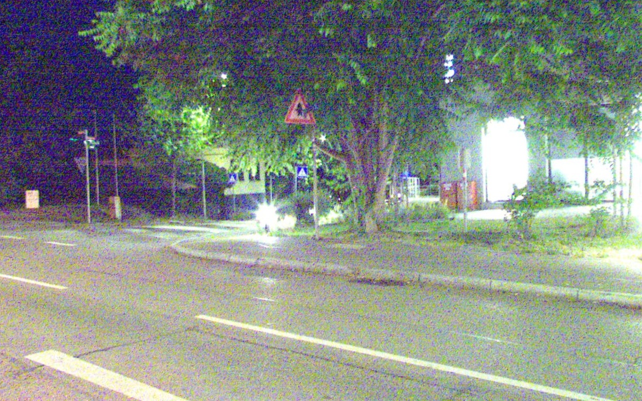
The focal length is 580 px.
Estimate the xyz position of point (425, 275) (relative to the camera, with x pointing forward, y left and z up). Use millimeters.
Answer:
(8257, -1502, -1039)

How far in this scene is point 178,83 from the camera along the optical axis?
39.5 ft

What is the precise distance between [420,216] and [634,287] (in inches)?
512

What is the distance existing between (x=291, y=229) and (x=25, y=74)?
67.8ft

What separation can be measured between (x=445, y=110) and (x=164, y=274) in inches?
224

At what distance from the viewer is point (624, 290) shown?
685 cm

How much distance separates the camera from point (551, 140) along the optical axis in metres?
13.1

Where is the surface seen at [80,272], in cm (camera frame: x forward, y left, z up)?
(1020, 421, -121)

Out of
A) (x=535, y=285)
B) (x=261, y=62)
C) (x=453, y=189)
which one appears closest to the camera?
(x=535, y=285)

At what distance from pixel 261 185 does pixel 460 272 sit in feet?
138

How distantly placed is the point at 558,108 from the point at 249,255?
752 cm

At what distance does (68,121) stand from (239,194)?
16.1m

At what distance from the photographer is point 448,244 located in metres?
11.1

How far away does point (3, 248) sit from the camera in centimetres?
1481

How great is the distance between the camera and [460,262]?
900 centimetres

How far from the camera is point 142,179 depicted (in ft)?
127

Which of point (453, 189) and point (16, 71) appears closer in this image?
point (453, 189)

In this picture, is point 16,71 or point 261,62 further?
point 16,71

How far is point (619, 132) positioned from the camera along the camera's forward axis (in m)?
10.1

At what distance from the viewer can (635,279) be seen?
7.36m

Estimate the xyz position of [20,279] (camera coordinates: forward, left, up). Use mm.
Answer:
(9325, 4796, -1225)

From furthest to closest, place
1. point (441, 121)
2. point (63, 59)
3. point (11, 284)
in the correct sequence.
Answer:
1. point (63, 59)
2. point (441, 121)
3. point (11, 284)

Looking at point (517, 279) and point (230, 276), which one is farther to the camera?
point (230, 276)
